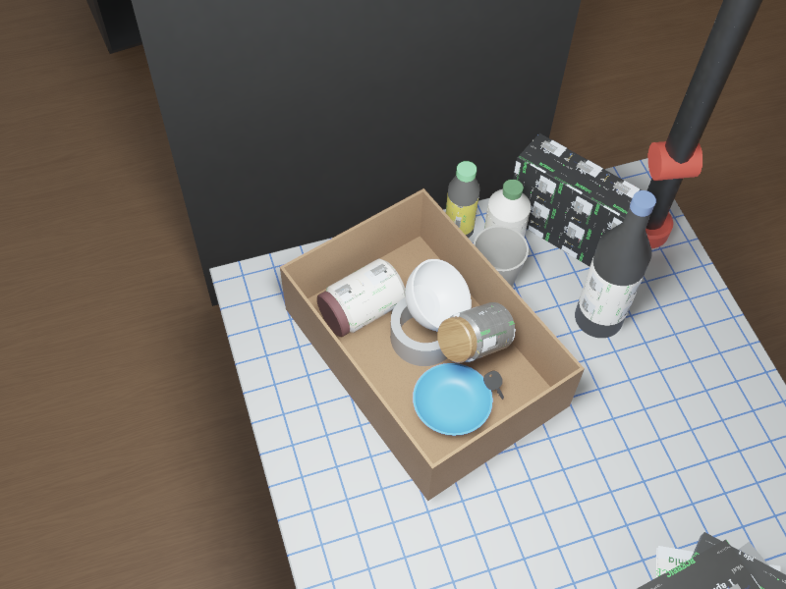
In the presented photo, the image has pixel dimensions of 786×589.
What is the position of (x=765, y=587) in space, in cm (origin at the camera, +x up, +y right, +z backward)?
(-37.9, 48.2, -125.9)

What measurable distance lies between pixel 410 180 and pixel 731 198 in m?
0.90

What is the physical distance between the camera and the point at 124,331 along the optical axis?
2247mm

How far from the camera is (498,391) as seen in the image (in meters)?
1.43

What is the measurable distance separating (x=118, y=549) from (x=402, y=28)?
3.839 feet

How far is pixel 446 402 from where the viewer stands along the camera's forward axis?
1438mm

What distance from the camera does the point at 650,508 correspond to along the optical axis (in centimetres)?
136.4

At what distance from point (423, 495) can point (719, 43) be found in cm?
71.8

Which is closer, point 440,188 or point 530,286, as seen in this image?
point 530,286

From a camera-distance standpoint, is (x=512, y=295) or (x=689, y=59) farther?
(x=689, y=59)

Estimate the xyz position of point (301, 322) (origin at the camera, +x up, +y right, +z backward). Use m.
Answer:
(-0.043, -0.140, -1.482)

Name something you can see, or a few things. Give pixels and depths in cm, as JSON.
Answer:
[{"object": "bowl", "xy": [452, 399], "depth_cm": 144.1}, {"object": "key", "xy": [493, 382], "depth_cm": 142.7}]

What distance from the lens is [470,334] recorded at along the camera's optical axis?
1.34 metres

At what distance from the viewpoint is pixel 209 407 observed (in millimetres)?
2147

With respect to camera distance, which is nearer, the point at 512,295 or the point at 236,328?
the point at 512,295

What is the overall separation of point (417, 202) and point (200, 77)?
0.47m

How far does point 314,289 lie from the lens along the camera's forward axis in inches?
60.03

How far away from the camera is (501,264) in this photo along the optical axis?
156.3cm
